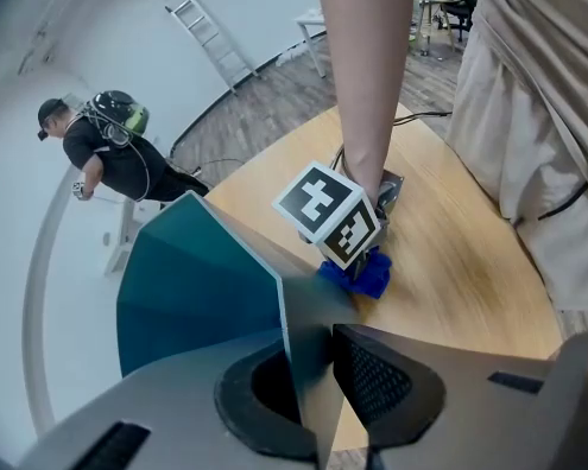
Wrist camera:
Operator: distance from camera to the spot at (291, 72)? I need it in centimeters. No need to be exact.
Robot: 221 cm
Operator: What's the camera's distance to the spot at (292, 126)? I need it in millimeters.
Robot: 1741 mm
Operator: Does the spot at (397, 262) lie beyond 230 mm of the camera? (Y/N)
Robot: Y
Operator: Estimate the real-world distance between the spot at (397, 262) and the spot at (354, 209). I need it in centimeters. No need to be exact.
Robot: 23 cm
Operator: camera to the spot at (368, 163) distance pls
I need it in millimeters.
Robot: 172 mm
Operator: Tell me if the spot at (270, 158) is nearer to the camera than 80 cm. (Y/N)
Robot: Y
